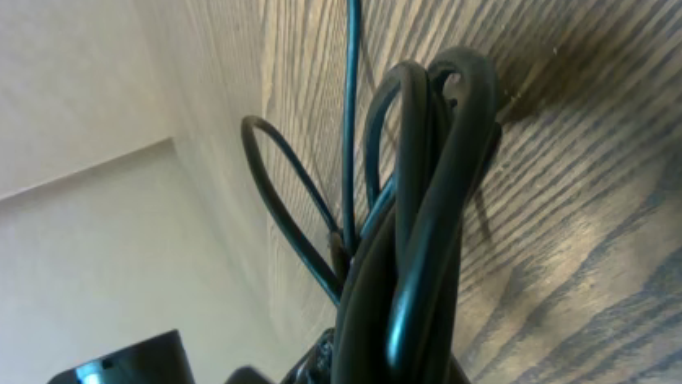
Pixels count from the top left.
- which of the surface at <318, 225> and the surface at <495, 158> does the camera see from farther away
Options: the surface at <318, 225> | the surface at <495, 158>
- the surface at <318, 225>
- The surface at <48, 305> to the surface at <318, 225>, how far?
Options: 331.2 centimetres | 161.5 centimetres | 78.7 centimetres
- 78.7 centimetres
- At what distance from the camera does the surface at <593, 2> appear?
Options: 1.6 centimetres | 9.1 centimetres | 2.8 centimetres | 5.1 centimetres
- 9.1 centimetres
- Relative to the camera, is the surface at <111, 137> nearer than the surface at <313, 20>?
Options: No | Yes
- No
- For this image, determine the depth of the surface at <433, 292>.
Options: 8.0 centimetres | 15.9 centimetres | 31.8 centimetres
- 8.0 centimetres
